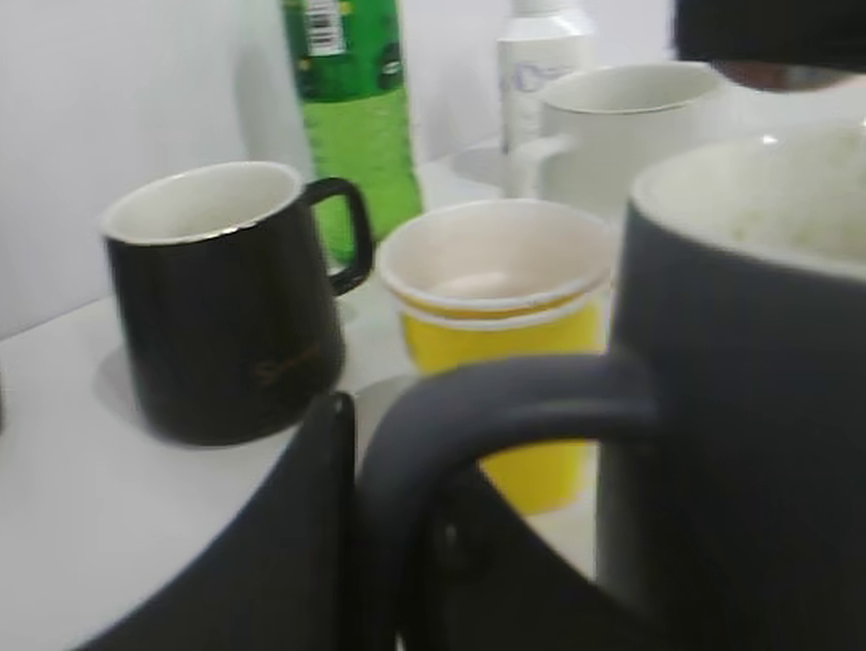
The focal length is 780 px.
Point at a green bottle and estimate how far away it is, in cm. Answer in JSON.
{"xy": [347, 61], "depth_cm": 38.7}
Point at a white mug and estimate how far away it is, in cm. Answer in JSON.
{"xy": [627, 146], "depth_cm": 34.0}
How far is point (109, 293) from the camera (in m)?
0.455
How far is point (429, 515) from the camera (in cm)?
8.3
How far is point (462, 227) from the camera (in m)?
0.266
